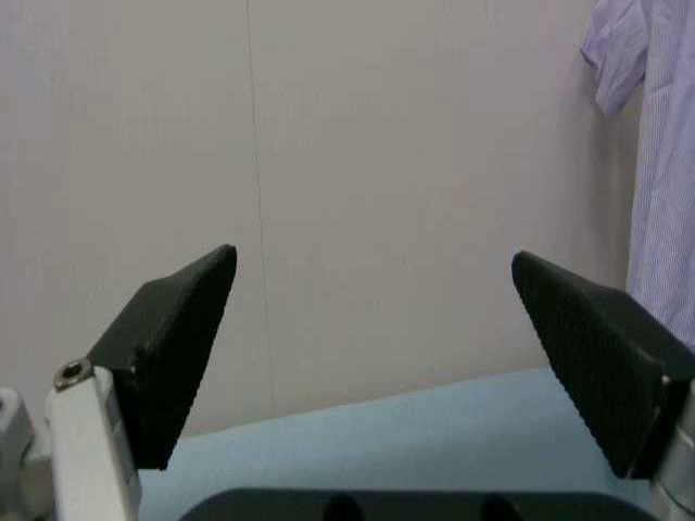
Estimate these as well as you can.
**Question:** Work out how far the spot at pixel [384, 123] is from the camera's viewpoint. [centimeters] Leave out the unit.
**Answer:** 67.0

